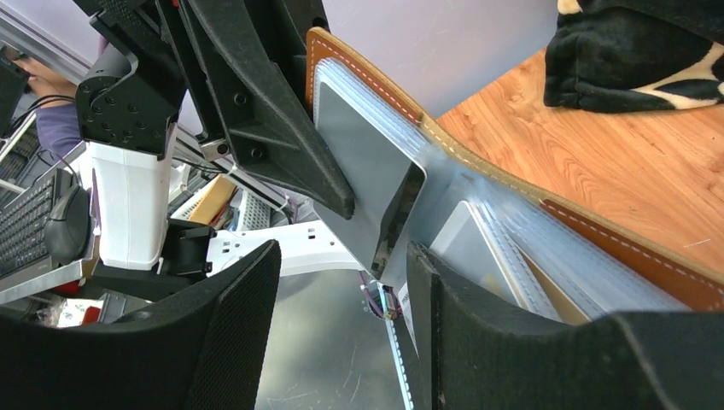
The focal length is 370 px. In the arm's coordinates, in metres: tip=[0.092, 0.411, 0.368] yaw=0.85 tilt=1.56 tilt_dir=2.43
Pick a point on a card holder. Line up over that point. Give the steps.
Card holder: pixel (680, 277)
Where the gripper would land: (379, 276)
Gap right in the image ≈ 0.095 m
Gap up in the image ≈ -0.039 m
Image right, in the arm's axes = (cos(yaw), sin(yaw)) = (cos(0.85), sin(0.85)) = (0.660, 0.751)
Image up, in the arm's axes = (-sin(yaw), cos(yaw)) = (-0.751, 0.660)
Move = gap right * image right + gap up * image up = 0.095 * (0.660, 0.751) + (-0.039) * (-0.751, 0.660) = (0.092, 0.046) m
Target = tip + move = (0.092, 0.411) + (0.092, 0.046) = (0.184, 0.457) m
Distance to move = sqrt(0.092^2 + 0.046^2) = 0.103 m
Lined up before moving (within 0.02 m)? 0.103 >= 0.02, so no
